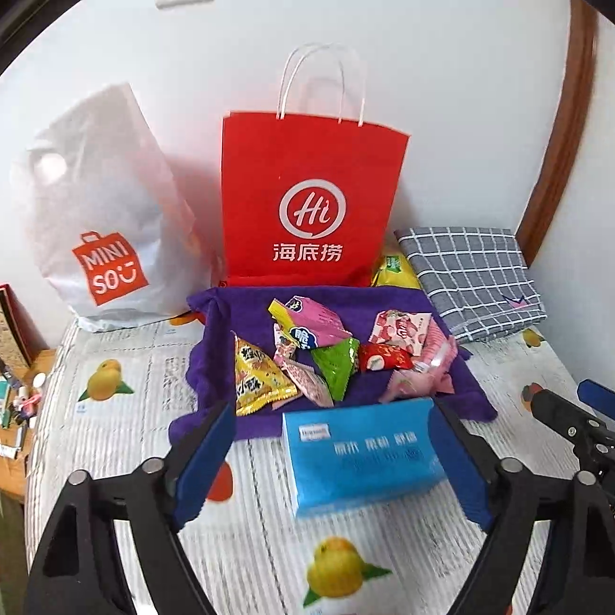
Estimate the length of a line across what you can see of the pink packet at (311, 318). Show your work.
Real size ≈ 5.2 cm
Edges: (292, 338), (324, 306)
Size in the image = sqrt((324 - 292)^2 + (338 - 306)^2) = 45 px
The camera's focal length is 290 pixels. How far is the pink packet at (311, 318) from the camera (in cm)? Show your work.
Depth = focal length * real size / size in the image = 290 * 5.2 / 45 = 33.5 cm
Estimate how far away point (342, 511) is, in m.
0.240
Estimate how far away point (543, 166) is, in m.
0.484
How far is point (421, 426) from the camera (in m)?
0.257
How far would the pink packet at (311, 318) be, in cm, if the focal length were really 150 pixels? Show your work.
Depth = focal length * real size / size in the image = 150 * 5.2 / 45 = 17.3 cm
